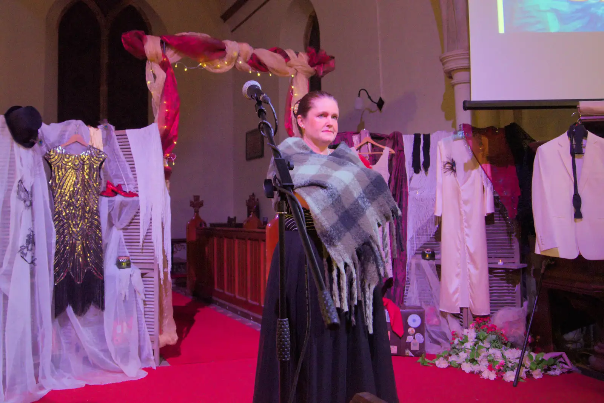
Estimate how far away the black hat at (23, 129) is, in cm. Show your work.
Opposite edges: (26, 105), (26, 148)
Physical size across the line of sight ≈ 26.8 cm
Size in the image = 148 - 105 = 43 px
Focal length ≈ 470 px
Depth = focal length * physical size / size in the image = 470 * 26.8 / 43 = 292.9 cm
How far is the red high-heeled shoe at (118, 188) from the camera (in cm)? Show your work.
Opposite edges: (105, 187), (138, 196)
Physical size across the line of sight ≈ 25.0 cm
Size in the image = sqrt((138 - 105)^2 + (196 - 187)^2) = 34 px
Depth = focal length * physical size / size in the image = 470 * 25.0 / 34 = 345.6 cm
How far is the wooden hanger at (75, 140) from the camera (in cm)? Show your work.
Opposite edges: (60, 145), (88, 145)
Physical size across the line of sight ≈ 20.0 cm
Size in the image = 88 - 60 = 28 px
Depth = focal length * physical size / size in the image = 470 * 20.0 / 28 = 335.7 cm
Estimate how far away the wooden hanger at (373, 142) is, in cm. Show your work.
Opposite edges: (354, 147), (394, 150)
Physical size across the line of sight ≈ 34.1 cm
Size in the image = sqrt((394 - 354)^2 + (150 - 147)^2) = 40 px
Depth = focal length * physical size / size in the image = 470 * 34.1 / 40 = 400.7 cm
